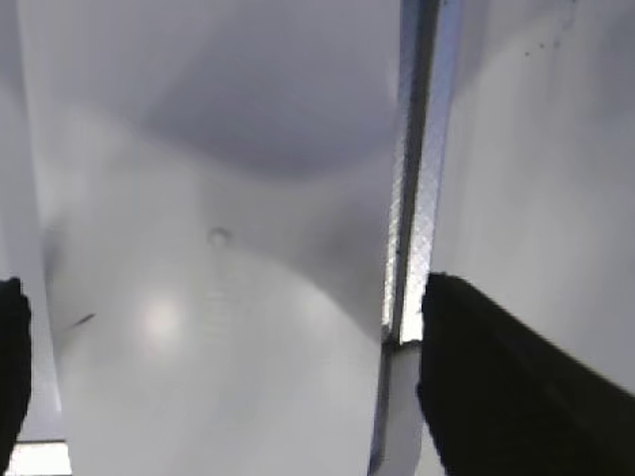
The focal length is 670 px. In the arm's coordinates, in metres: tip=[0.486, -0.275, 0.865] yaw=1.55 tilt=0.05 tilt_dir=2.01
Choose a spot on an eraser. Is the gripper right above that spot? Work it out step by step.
Eraser: at (208, 192)
Spot straight below the gripper: (222, 304)
Gap right in the image ≈ -0.002 m
Gap up in the image ≈ 0.022 m
Image right, in the arm's axes = (cos(yaw), sin(yaw)) = (cos(1.55), sin(1.55)) = (0.021, 1.000)
Image up, in the arm's axes = (-sin(yaw), cos(yaw)) = (-1.000, 0.021)
Move = gap right × image right + gap up × image up = -0.002 × (0.021, 1.000) + 0.022 × (-1.000, 0.021) = (-0.022, -0.002) m
Goal = tip + move = (0.486, -0.275) + (-0.022, -0.002) = (0.464, -0.277) m
Distance to move = √((-0.022)² + (-0.002)²) = 0.022 m
Lined up (within 0.02 m)? 0.022 ≥ 0.02, so no
